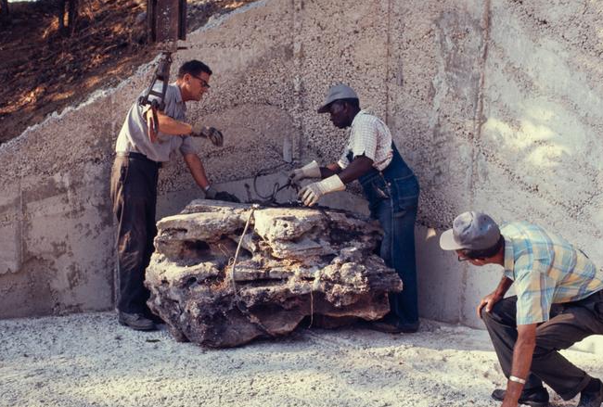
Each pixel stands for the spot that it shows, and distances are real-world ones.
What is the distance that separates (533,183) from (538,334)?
1.57 m

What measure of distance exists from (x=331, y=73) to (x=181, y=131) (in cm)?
135

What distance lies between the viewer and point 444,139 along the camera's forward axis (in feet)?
18.5

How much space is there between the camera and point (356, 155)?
524 centimetres

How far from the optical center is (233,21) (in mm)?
6139

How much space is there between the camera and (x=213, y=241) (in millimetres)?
5318

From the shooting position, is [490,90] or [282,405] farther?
[490,90]

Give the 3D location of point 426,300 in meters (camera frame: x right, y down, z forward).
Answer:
(0.90, 0.70, 5.82)

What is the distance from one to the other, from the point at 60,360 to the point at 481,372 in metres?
2.49

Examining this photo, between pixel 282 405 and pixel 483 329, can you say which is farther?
pixel 483 329

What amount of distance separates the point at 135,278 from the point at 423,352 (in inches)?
80.0

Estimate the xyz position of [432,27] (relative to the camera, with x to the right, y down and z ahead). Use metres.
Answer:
(0.92, -1.23, 5.62)

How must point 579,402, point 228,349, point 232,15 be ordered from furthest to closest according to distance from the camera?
1. point 232,15
2. point 228,349
3. point 579,402

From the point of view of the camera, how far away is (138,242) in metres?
5.54

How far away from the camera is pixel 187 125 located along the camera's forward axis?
17.8 ft

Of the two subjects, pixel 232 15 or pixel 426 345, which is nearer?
pixel 426 345

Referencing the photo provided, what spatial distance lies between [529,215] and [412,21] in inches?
63.9

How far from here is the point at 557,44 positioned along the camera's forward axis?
5001mm

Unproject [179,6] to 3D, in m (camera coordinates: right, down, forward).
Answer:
(-0.82, -1.33, 5.44)

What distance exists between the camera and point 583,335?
3.89 metres

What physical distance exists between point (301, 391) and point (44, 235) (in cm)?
250

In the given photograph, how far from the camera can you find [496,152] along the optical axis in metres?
5.36

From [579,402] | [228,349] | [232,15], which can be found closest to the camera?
[579,402]
